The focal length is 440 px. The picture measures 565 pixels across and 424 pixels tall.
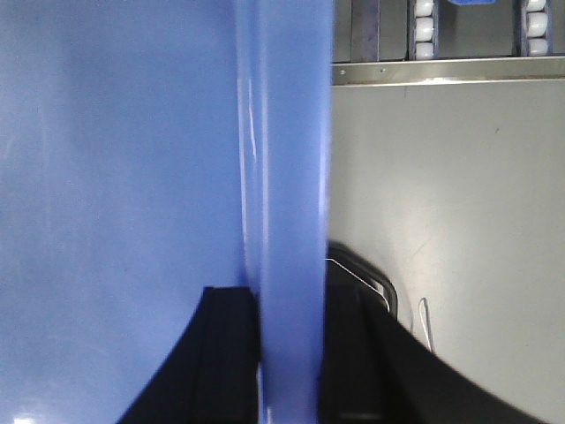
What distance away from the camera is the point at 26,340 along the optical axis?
7.29 inches

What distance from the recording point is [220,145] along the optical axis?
0.173 metres

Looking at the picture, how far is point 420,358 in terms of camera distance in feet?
0.258

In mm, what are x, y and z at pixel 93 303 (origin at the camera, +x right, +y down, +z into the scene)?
(-78, 44, 182)

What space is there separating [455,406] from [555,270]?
105.9 cm

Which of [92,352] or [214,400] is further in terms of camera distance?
[92,352]

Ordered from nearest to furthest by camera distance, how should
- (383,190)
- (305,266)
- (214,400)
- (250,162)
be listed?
1. (214,400)
2. (305,266)
3. (250,162)
4. (383,190)

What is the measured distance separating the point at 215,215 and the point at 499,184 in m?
0.954

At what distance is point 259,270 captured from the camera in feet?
0.328

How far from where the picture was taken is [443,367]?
76 mm

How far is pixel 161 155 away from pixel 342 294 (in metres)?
0.102

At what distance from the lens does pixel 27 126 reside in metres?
0.177

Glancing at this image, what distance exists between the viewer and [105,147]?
17.5 centimetres

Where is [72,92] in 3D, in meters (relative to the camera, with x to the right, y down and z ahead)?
(-0.082, -0.042, 0.173)

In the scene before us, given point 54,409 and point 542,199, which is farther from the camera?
point 542,199

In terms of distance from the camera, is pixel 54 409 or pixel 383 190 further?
pixel 383 190

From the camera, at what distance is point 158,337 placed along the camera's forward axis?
18.4cm

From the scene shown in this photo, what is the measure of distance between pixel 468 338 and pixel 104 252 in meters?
1.023

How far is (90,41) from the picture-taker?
17.1 centimetres

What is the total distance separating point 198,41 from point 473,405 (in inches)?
5.98

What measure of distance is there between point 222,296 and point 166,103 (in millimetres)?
96

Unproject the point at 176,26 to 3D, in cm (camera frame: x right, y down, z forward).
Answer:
(-4.1, -6.7, 17.0)

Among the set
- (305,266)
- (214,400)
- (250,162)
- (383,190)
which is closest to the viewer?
(214,400)
